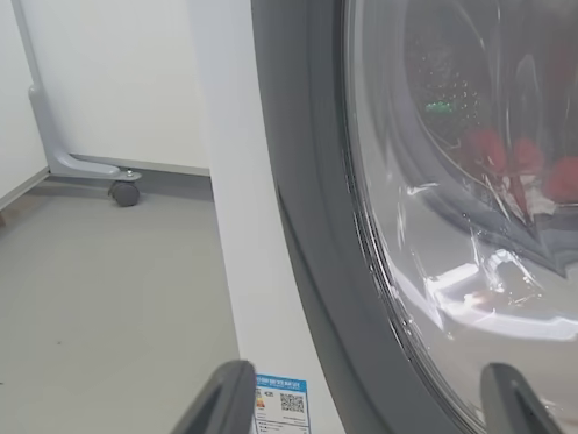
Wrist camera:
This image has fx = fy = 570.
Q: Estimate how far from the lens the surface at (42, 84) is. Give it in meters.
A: 1.136
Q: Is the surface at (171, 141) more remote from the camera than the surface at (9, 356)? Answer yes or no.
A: Yes.
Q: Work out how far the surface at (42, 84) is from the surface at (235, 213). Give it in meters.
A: 0.821
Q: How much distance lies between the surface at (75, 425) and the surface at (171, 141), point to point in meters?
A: 0.578
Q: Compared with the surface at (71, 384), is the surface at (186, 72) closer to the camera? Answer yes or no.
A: No.
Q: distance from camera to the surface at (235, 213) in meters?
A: 0.460
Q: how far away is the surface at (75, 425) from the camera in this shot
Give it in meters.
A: 0.682
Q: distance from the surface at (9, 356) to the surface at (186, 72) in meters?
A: 0.530
